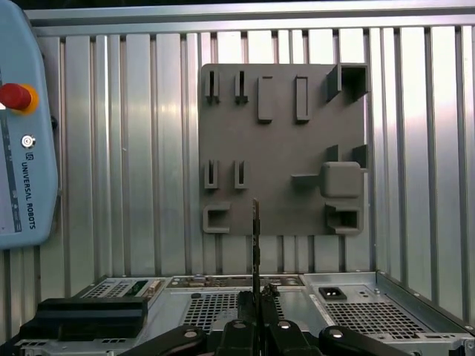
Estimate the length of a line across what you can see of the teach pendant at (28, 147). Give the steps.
Physical size ≈ 26.6 cm
Edge pixels: (28, 22), (28, 245)
Size in the image = 245 - 22 = 223 px
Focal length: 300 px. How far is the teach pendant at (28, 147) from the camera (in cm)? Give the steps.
Depth = focal length * physical size / size in the image = 300 * 26.6 / 223 = 35.8 cm
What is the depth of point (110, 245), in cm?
37.5
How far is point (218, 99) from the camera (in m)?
0.360
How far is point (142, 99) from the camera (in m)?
0.376
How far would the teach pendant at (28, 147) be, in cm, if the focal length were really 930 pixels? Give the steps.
Depth = focal length * physical size / size in the image = 930 * 26.6 / 223 = 110.9 cm
